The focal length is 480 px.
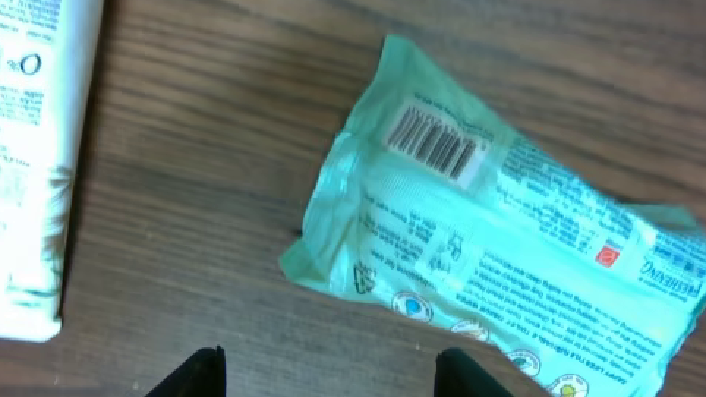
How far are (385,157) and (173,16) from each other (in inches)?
3.31

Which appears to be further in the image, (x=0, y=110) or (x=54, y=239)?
(x=54, y=239)

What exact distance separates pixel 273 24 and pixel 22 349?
0.525 ft

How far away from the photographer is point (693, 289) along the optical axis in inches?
5.84

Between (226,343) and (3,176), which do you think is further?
(226,343)

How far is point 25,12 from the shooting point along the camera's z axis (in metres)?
0.121

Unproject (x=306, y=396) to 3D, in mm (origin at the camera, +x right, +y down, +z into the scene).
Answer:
(-18, 78, 185)

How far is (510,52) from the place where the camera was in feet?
0.517

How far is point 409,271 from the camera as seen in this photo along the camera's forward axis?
0.149 m

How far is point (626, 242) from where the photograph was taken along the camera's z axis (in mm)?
145

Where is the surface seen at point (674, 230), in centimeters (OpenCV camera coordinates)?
(11.0, 1.1, 16.7)

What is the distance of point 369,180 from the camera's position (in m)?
0.150

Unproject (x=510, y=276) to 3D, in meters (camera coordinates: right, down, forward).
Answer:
(0.047, 0.024, 0.146)

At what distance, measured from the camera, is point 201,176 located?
0.166 m

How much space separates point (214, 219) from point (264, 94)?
4.8 cm

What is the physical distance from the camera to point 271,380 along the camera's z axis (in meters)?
0.184

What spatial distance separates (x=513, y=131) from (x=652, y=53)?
1.99 inches

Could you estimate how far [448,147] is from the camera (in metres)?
0.146

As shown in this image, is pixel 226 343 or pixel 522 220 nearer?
pixel 522 220

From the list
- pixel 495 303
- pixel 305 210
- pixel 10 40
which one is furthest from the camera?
pixel 305 210

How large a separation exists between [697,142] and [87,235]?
0.217 m

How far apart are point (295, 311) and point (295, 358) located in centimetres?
2.0

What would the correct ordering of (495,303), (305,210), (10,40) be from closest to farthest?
(10,40) → (495,303) → (305,210)
